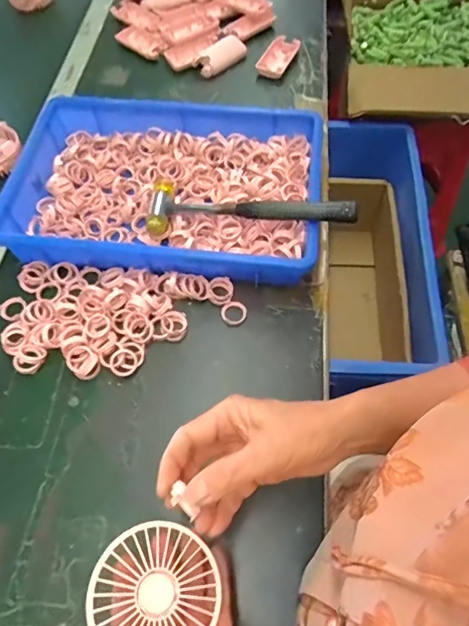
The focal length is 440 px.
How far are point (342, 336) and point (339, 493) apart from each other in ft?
1.514

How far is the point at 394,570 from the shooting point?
0.219 metres

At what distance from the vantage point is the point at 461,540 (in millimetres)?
211

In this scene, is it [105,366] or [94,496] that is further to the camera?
[105,366]

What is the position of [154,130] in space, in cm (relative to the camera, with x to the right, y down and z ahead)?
(-11.0, -24.8, 59.9)

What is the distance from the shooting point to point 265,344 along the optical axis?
0.484 meters

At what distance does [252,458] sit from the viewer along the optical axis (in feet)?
0.976

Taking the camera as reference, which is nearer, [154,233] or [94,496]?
[94,496]

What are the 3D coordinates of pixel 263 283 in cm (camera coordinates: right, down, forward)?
(3.3, -3.4, 50.6)

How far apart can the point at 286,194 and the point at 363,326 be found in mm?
462

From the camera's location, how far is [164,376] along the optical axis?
0.462 m

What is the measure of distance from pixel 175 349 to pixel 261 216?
0.177 metres

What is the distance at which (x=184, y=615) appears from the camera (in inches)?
11.53

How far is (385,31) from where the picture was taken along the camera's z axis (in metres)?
0.935

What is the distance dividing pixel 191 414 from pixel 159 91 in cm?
51.2

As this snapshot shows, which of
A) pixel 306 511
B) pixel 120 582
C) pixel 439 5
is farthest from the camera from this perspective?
pixel 439 5

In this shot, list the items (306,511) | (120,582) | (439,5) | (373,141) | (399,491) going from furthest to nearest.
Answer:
(439,5) > (373,141) > (306,511) > (120,582) > (399,491)

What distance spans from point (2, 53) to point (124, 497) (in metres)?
0.847

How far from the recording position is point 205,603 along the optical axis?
0.301 m

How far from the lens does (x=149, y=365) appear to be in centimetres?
46.8

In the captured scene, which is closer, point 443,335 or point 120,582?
point 120,582

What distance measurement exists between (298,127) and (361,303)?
43.9 cm

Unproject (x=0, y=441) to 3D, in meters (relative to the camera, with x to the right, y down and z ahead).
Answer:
(-0.231, 0.127, 0.435)
